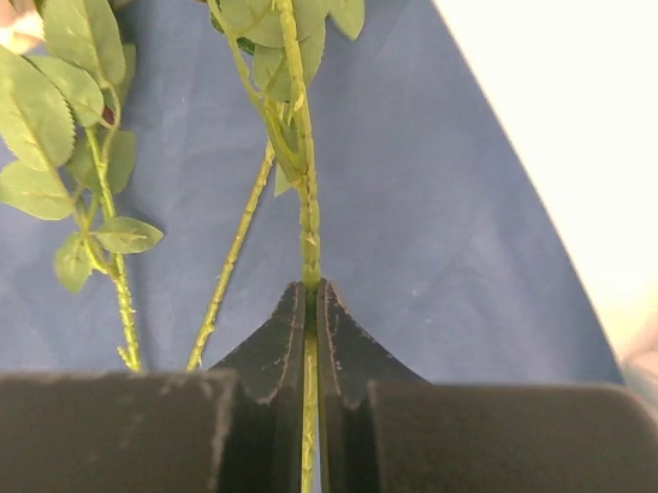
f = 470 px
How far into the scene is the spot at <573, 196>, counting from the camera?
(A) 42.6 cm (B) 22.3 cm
(B) 22.3 cm
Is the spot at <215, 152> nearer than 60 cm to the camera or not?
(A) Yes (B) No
(A) Yes
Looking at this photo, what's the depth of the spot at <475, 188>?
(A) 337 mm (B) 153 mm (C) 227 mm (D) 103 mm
(C) 227 mm
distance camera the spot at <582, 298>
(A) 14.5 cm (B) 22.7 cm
(B) 22.7 cm
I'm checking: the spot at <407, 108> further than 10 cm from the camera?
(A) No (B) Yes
(B) Yes
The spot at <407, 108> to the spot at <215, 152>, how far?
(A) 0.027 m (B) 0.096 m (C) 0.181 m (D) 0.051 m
(B) 0.096 m
